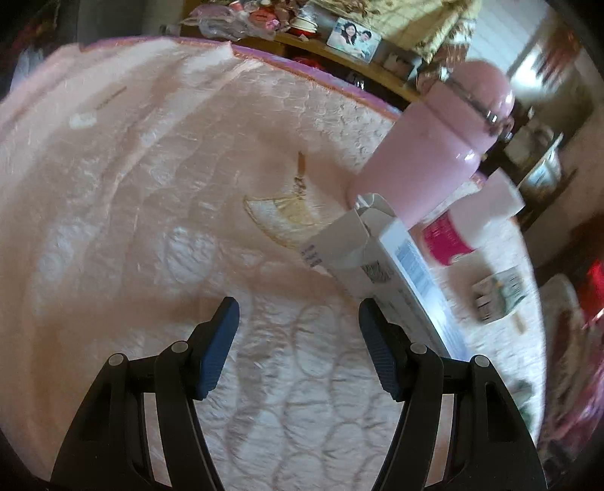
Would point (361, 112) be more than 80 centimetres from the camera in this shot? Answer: No.
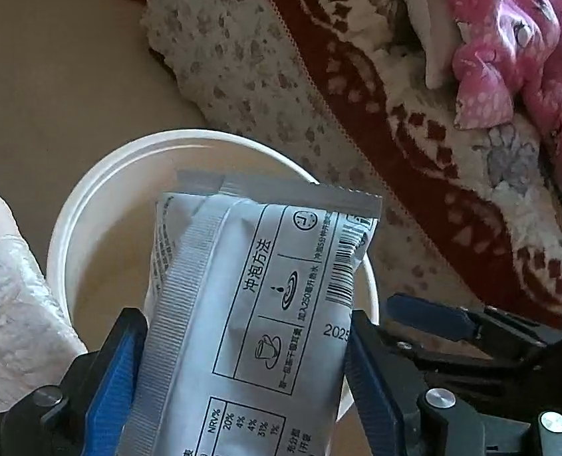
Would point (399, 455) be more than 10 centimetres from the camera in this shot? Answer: No.
